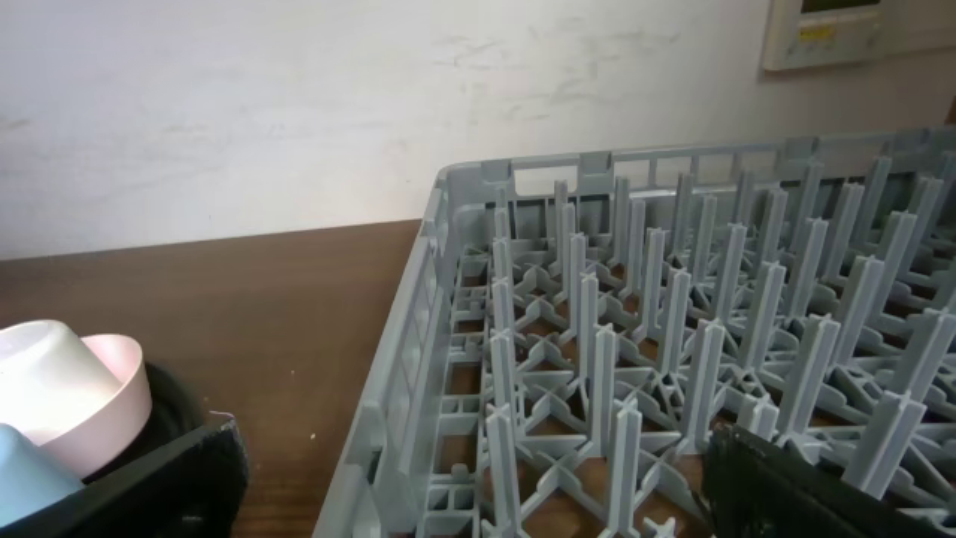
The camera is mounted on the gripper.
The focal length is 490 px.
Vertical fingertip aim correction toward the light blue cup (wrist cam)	down
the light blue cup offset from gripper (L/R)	left 8.3 in
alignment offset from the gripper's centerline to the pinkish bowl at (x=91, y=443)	left 9.1 in / down 5.8 in
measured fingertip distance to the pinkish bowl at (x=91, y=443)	12.2 in
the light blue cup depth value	9.1 in
